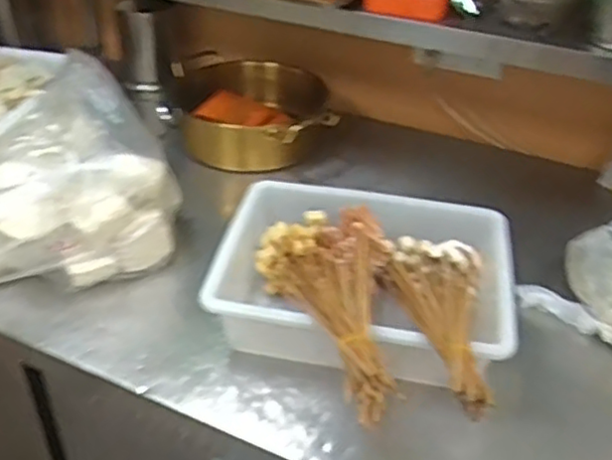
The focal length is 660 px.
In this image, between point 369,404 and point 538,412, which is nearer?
point 369,404

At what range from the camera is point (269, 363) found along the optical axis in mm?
821

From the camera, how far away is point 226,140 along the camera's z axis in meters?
1.194

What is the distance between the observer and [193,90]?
133.8 cm

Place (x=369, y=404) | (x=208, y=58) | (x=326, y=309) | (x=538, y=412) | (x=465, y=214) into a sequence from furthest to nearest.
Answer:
(x=208, y=58) > (x=465, y=214) > (x=538, y=412) > (x=326, y=309) > (x=369, y=404)

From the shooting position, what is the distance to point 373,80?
56.88 inches

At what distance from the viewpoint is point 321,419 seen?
76.2cm

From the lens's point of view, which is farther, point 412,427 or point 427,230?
point 427,230

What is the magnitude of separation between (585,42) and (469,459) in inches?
25.11

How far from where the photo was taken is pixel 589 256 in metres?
0.902

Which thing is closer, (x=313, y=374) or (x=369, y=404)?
(x=369, y=404)

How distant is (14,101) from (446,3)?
2.484 feet

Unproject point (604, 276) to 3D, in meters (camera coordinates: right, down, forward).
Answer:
(0.390, 0.061, 0.886)

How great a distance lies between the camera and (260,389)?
0.790m

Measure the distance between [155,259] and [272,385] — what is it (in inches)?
10.61

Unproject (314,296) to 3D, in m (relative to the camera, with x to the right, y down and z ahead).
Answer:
(0.009, 0.073, 0.728)

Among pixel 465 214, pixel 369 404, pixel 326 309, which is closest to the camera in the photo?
pixel 369 404

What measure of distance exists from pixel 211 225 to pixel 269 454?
627mm

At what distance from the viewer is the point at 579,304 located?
2.924ft

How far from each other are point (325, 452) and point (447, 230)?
36.4 cm

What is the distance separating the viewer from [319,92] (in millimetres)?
1308

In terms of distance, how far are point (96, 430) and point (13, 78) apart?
2.161 ft

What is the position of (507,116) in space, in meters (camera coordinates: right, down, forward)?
(0.403, -0.228, 1.345)
